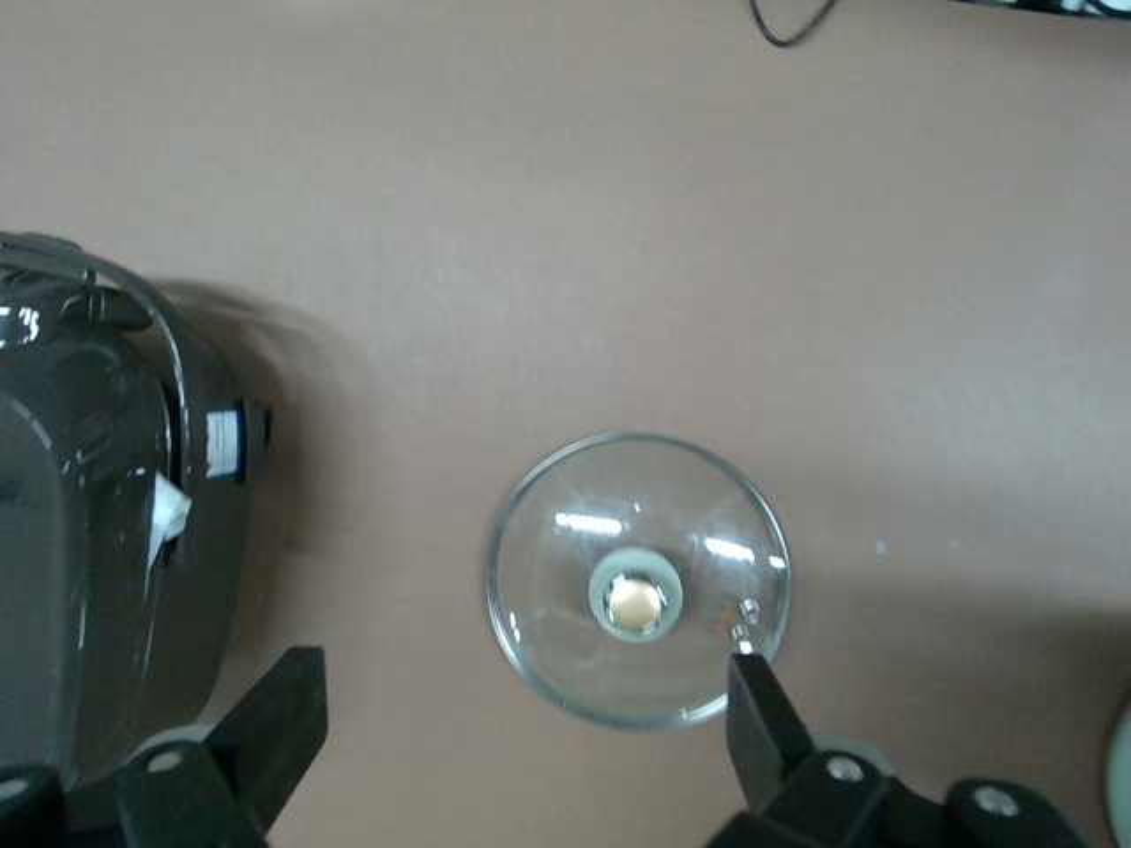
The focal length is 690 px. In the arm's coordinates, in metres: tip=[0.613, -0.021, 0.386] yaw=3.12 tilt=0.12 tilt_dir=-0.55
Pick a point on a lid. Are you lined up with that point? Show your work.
Lid: pixel (638, 560)
Spot straight below the gripper: (608, 495)
Gap right in the picture ≈ 0.024 m
Gap up in the picture ≈ -0.044 m
Picture right, in the arm's axes = (cos(yaw), sin(yaw)) = (cos(3.12), sin(3.12)) = (-1.000, 0.022)
Picture up, in the arm's axes = (-sin(yaw), cos(yaw)) = (-0.022, -1.000)
Move = gap right × picture right + gap up × picture up = 0.024 × (-1.000, 0.022) + (-0.044) × (-0.022, -1.000) = (-0.023, 0.045) m
Goal = tip + move = (0.613, -0.021) + (-0.023, 0.045) = (0.590, 0.024) m
Length of the move = √((-0.023)² + 0.045²) = 0.051 m
Lined up (within 0.02 m)? 0.051 ≥ 0.02, so no
